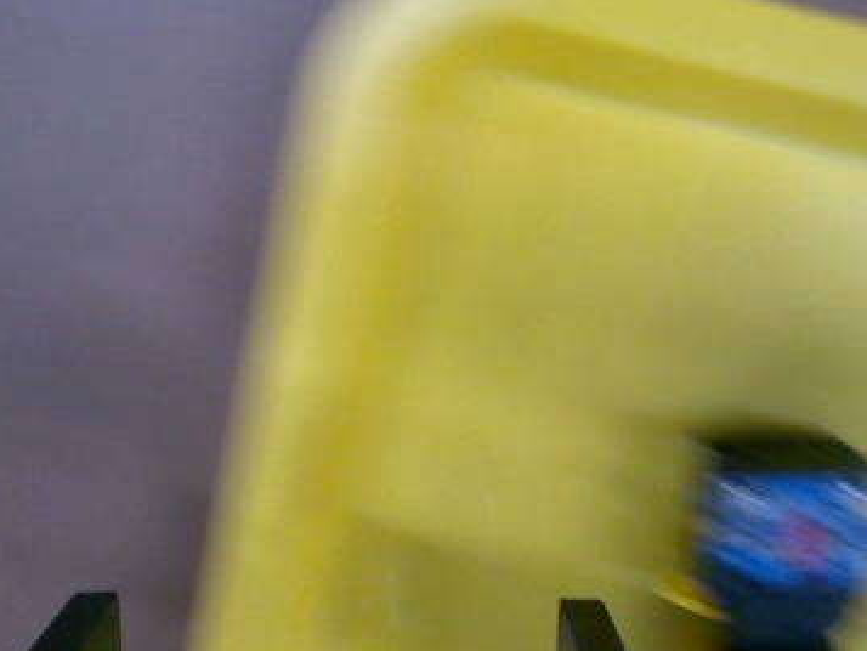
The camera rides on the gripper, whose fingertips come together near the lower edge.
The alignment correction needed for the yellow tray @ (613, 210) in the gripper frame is 2 inches to the right and 3 inches up.
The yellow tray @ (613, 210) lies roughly 4 inches from the fingertips.
